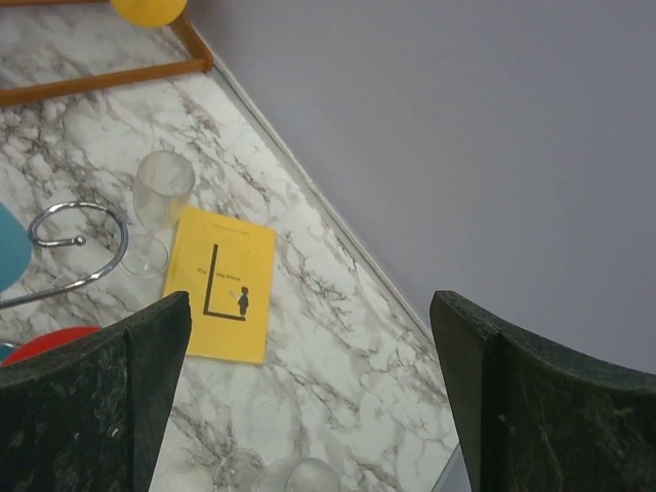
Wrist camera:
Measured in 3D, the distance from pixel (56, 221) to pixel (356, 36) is 48.1 cm.
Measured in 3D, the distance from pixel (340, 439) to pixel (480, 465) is 53.1 cm.
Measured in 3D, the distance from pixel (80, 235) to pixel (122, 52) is 34.6 cm.
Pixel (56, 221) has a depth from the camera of 52.2 cm.
